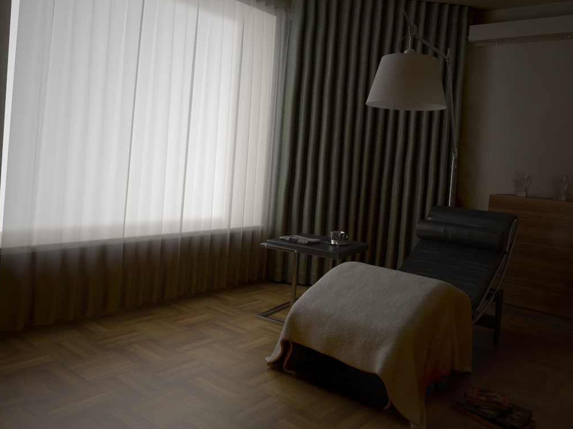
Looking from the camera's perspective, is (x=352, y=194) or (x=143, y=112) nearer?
(x=143, y=112)

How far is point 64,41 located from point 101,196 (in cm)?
91

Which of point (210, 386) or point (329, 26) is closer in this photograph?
point (210, 386)

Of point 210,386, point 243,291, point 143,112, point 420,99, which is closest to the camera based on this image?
point 210,386

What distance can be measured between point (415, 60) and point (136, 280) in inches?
86.3

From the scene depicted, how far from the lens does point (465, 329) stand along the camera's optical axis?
269cm

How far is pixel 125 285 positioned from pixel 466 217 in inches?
90.8

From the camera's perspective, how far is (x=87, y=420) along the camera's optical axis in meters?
2.02

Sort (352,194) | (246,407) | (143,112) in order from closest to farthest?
1. (246,407)
2. (143,112)
3. (352,194)

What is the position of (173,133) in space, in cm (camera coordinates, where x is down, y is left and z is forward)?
(-55, 77, 337)

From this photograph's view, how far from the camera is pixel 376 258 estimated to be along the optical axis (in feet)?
14.5

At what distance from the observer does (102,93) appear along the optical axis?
290 cm

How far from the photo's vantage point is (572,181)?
394 centimetres

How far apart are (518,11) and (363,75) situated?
1.42 meters

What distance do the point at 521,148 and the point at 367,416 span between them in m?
2.89

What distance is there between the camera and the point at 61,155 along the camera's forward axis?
2.77m

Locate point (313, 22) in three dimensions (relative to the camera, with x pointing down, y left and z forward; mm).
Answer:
(-1577, -224, 4007)

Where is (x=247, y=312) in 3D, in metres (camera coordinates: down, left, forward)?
(0.66, 0.26, 3.47)

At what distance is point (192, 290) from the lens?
3663 millimetres

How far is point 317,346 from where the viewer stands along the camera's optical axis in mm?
2385

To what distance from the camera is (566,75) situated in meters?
3.91

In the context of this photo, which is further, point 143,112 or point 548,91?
point 548,91

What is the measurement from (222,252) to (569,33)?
311 centimetres
